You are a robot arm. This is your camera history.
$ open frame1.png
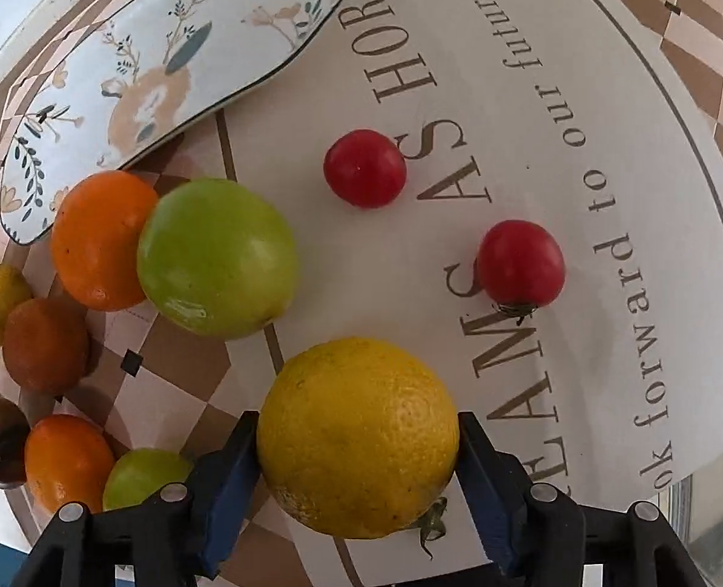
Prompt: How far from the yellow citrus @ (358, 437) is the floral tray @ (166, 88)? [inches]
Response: 8.0

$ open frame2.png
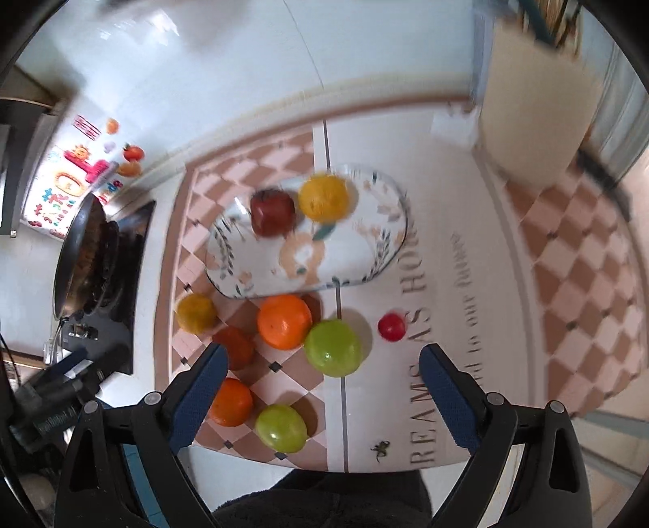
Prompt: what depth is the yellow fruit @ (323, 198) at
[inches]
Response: 10.2

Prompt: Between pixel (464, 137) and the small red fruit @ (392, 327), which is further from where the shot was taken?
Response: pixel (464, 137)

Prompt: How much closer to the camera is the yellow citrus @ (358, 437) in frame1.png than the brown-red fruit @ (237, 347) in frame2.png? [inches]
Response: 7.1

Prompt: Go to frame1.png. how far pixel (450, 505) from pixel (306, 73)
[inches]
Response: 8.1

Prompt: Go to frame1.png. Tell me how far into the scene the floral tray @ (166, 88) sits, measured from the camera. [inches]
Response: 6.6

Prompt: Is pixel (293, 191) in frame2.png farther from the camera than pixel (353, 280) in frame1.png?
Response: yes

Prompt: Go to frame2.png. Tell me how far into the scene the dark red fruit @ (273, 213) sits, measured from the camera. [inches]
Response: 11.0

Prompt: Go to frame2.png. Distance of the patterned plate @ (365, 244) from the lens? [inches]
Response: 11.3

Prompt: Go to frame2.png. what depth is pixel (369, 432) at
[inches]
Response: 9.1

